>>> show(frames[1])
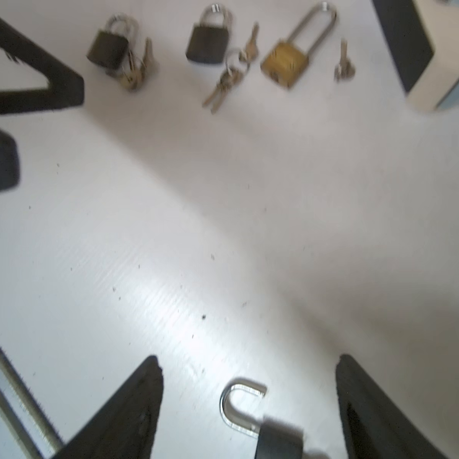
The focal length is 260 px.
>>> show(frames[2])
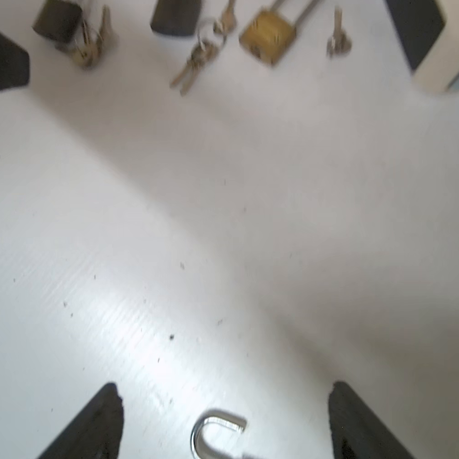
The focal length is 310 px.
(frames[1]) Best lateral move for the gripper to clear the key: left.
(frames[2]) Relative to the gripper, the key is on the right.
